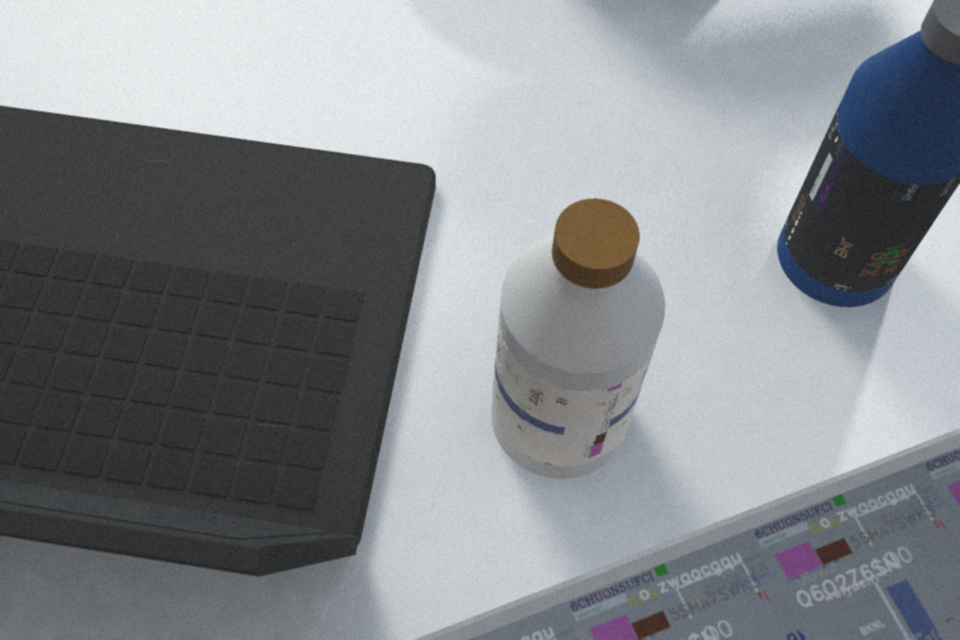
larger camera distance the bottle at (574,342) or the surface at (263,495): The surface at (263,495)
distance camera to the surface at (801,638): 111cm
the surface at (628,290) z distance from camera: 40cm
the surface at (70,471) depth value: 48cm
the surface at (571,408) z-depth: 44cm
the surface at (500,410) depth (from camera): 48cm
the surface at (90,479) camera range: 48cm
